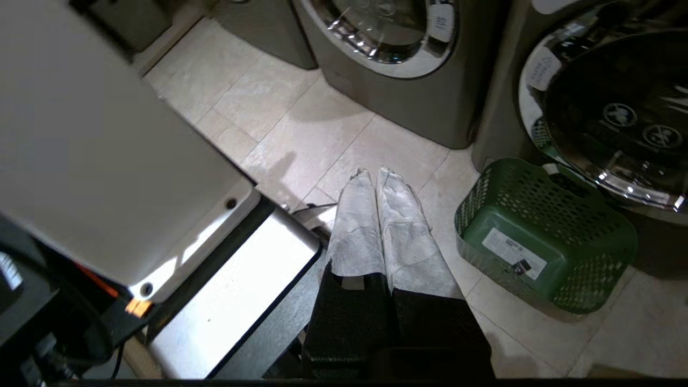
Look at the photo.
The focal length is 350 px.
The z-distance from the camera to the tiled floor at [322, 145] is one hundred forty centimetres.
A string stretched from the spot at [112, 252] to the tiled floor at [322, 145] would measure one hundred seventeen centimetres.
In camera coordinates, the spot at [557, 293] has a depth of one hundred two centimetres.
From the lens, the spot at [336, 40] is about one hundred eight centimetres away.
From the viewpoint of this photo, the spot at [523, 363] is one hundred two centimetres away.
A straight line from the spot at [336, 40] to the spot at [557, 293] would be one hundred one centimetres long.
